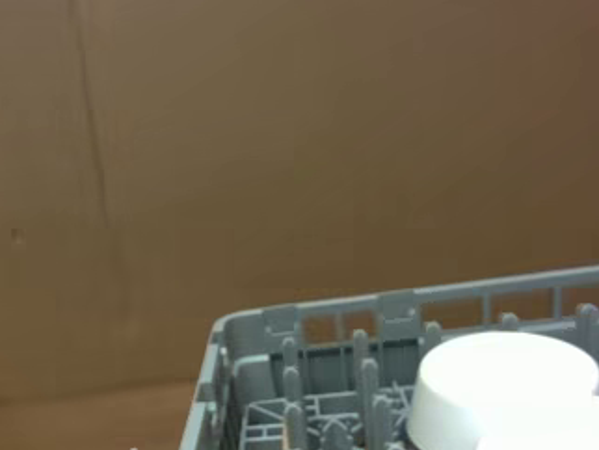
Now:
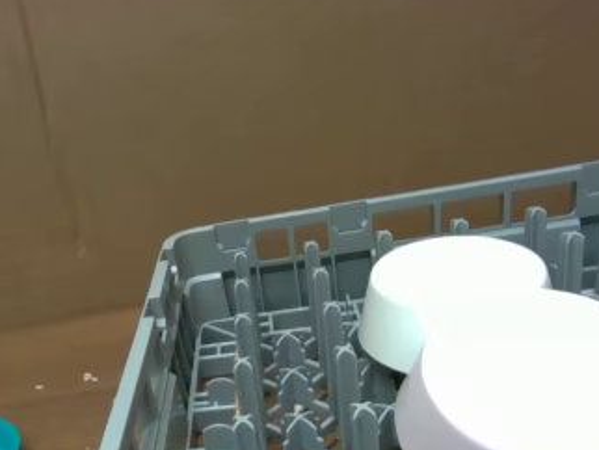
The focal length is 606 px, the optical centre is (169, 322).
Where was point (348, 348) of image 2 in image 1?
[398, 444]
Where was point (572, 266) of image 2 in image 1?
out of view
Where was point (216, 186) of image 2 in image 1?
[265, 269]
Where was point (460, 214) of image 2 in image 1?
[509, 308]
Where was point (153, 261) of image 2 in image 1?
[203, 343]
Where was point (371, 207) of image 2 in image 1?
[418, 296]
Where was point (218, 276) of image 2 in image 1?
[266, 358]
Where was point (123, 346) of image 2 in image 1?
[172, 427]
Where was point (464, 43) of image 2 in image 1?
[510, 141]
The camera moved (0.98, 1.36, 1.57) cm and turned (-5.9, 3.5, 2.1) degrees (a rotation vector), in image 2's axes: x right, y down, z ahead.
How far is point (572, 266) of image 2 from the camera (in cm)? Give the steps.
Match in image 1: out of view, so can't triangulate
Depth ≈ 39.4 cm
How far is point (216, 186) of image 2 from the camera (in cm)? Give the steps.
Match in image 1: (265, 269)
Lens distortion: small
Without the rotation = (265, 269) rotated by (5.9, -3.5, -2.1) degrees = (225, 203)
Shift in y = 203 − 186 = 17 px
Pixels from centre = 203 − 322 = -119 px
Depth = (focal length × move down − pixels from centre × move ahead) / shift = (606 × 1.36 − (-119) × 1.57) / 17 = (824.16 − (-186.83)) / 17 = 1010.99 / 17 = 59.5 cm
